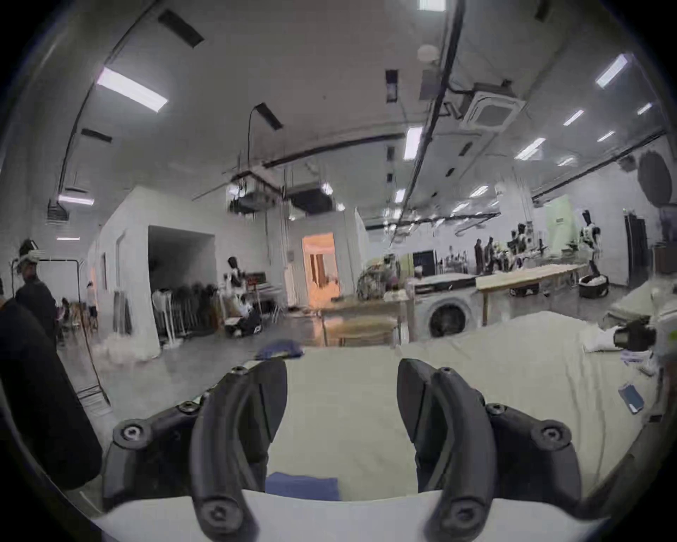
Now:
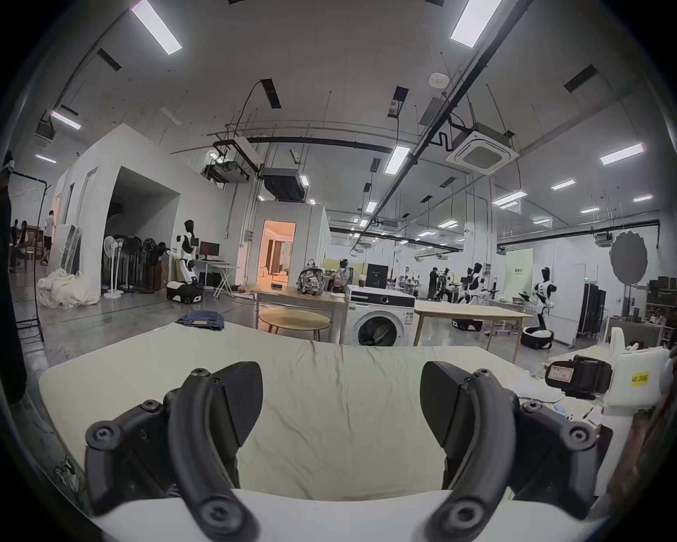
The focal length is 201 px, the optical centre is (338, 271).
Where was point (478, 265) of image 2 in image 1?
[521, 225]
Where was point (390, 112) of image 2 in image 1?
[389, 98]
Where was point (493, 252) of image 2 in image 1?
[530, 207]
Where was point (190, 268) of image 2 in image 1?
[244, 301]
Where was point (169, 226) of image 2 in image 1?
[212, 267]
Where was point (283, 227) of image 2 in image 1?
[322, 240]
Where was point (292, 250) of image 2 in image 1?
[337, 259]
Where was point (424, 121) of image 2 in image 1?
[425, 96]
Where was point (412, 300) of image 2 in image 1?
[473, 279]
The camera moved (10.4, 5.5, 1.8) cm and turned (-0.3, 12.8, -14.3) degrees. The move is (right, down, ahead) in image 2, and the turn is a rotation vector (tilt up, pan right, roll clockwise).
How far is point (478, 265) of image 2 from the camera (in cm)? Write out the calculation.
Match in image 1: (521, 225)
Lens distortion: too large to triangulate
Depth by eye ≈ 398.5 cm
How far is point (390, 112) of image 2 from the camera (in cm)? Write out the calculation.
Match in image 1: (389, 98)
Lens distortion: too large to triangulate
Depth by eye ≈ 417.6 cm
